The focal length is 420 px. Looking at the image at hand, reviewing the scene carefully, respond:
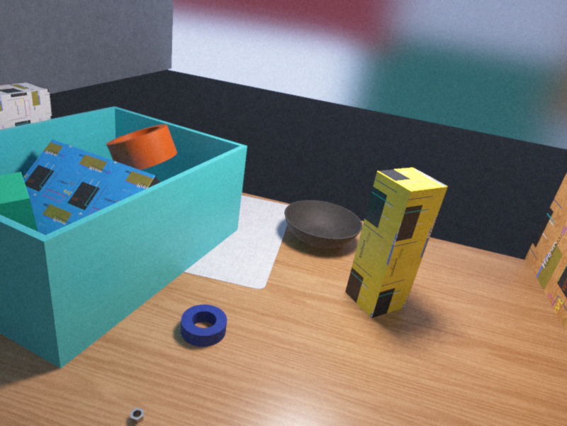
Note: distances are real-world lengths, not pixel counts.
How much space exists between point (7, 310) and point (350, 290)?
1.528ft

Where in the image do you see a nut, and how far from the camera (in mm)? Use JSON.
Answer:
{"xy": [139, 418], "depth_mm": 434}

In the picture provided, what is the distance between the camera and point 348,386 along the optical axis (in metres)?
0.519

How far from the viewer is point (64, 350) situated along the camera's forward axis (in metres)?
0.476

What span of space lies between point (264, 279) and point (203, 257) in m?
0.115

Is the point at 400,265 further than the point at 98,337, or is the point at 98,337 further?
the point at 400,265

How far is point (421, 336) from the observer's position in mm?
620

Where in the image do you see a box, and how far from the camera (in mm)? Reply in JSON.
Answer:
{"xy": [393, 239], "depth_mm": 580}

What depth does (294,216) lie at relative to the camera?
2.777ft

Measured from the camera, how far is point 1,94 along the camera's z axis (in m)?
0.683

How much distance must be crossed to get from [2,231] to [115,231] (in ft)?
0.363

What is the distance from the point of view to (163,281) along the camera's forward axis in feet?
2.048

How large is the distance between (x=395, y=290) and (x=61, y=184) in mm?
526

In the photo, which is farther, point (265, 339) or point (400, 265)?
point (400, 265)

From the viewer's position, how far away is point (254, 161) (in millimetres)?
2924

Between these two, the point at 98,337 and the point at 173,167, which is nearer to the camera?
the point at 98,337

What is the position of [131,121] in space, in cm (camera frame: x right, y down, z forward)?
(-29.4, -17.8, 81.5)

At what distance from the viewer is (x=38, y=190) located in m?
0.631

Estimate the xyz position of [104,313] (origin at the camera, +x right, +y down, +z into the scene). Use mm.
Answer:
(-222, 124, 521)
